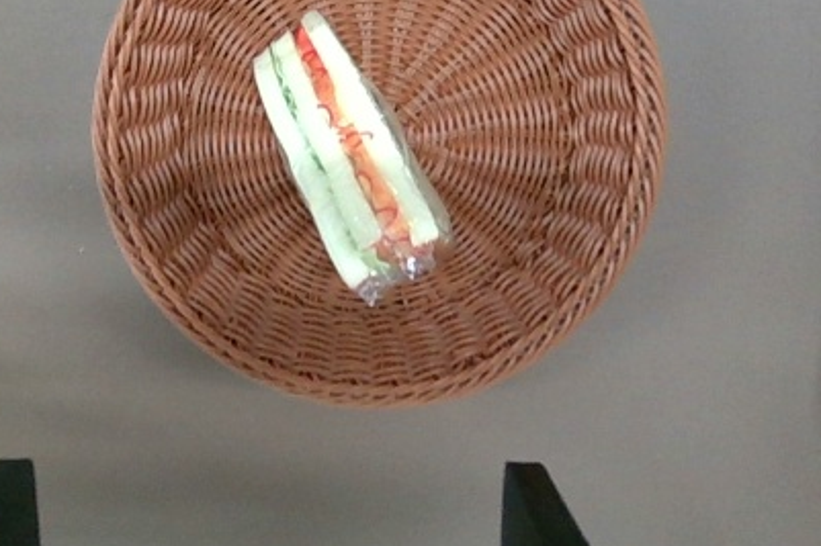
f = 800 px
Does the sandwich appear on the left or right relative to the tool tip?
Right
Measure how far the basket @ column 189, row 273 is from the gripper's fingertips. No need to be exact.
About 11 in
How far forward is the sandwich, measured from the fingertips along where the gripper points? No need to be exact.
About 8 in
